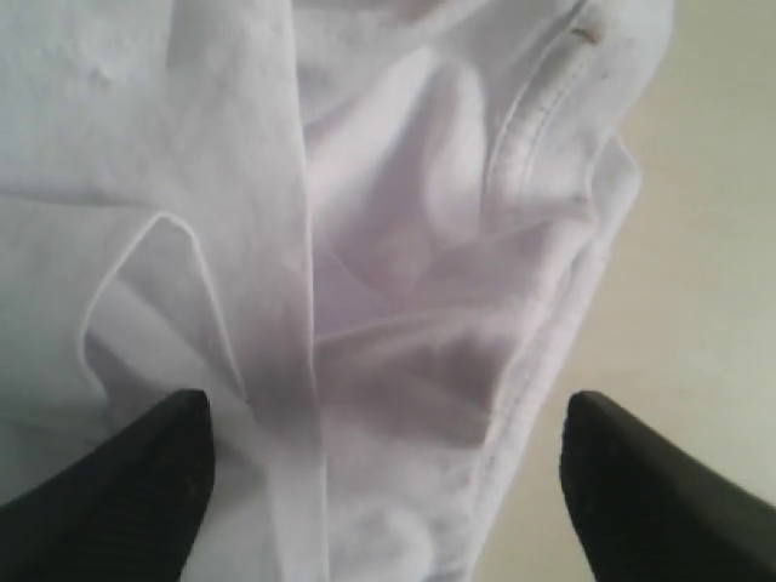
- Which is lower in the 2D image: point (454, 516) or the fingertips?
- In the 2D image, point (454, 516) appears lower than the fingertips.
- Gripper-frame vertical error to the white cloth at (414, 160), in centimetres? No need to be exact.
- The TCP, moving up or down in the gripper's own frame to center on the white cloth at (414, 160), needs to go 5 cm up.
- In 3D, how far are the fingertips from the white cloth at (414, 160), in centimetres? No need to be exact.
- The straight-line distance between the gripper tips and the white cloth at (414, 160) is 6 cm.
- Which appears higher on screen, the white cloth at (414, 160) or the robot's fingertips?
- The white cloth at (414, 160) is higher in the picture.
